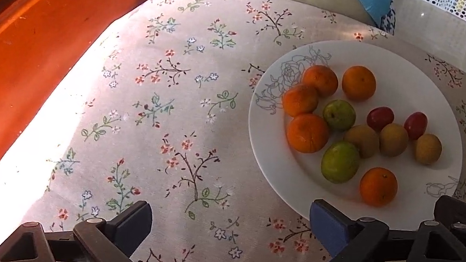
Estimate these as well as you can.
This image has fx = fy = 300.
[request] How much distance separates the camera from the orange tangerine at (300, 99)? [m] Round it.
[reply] 0.24 m.
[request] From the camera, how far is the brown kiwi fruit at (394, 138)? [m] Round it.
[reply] 0.22 m.
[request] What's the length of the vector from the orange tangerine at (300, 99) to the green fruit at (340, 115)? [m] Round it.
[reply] 0.04 m.
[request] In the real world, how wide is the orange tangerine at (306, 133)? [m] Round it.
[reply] 0.04 m.
